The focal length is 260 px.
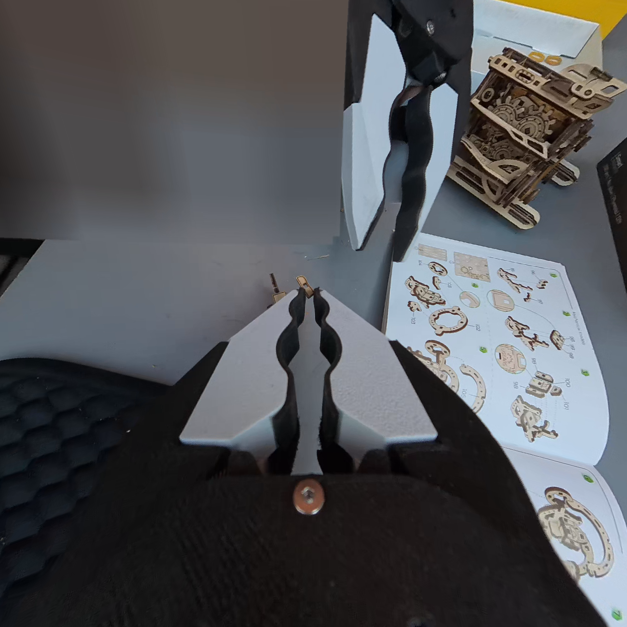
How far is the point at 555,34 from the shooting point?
0.34 meters

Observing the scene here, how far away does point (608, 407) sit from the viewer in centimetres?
17.7

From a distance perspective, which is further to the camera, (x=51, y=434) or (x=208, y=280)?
(x=208, y=280)

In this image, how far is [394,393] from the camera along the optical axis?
0.08m

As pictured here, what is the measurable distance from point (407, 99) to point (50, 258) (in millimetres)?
287

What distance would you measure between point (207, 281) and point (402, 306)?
0.15 m

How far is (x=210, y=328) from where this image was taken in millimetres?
190

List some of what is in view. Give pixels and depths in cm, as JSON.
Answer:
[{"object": "half-built wooden model", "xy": [529, 129], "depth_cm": 20.1}, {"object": "booklet", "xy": [492, 339], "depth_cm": 17.8}]

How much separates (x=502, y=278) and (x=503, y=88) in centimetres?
14.8

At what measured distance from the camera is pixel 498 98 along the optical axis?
8.26 inches

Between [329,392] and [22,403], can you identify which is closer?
[329,392]

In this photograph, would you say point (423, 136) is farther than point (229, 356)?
Yes

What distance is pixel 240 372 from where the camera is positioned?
0.272ft

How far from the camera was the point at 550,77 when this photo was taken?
19.7 cm

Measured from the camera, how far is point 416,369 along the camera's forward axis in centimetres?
8.3

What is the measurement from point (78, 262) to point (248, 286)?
0.442 ft

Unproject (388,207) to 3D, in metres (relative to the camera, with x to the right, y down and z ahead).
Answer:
(0.068, -0.097, 0.241)

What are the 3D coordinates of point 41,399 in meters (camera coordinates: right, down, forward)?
(-0.154, 0.049, 0.149)
